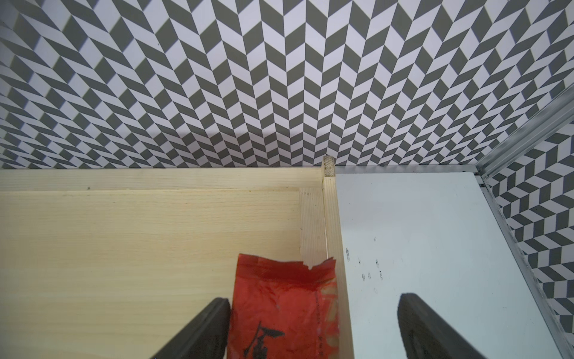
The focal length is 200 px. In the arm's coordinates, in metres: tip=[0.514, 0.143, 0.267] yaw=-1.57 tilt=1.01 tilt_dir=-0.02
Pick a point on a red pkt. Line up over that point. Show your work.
Red pkt: at (279, 310)
Spot straight below the gripper: (300, 301)
Offset right in the picture: about -0.010 m
Offset up in the picture: about -0.004 m
Picture right, in the arm's axes = (cos(yaw), sin(yaw)) = (cos(-1.57), sin(-1.57)) = (0.001, -1.000)
Picture up, in the arm's axes = (-sin(yaw), cos(yaw)) = (1.000, 0.001)
Move = offset right * picture right + offset up * picture up = -0.010 * (0.001, -1.000) + (-0.004) * (1.000, 0.001) = (-0.004, 0.010) m
New position = tip + move = (0.514, 0.143) + (-0.004, 0.010) = (0.510, 0.153) m
Length of the move = sqrt((-0.004)^2 + 0.010^2) = 0.011 m
Lined up before the move (within 0.02 m)? 0.011 < 0.02, so yes
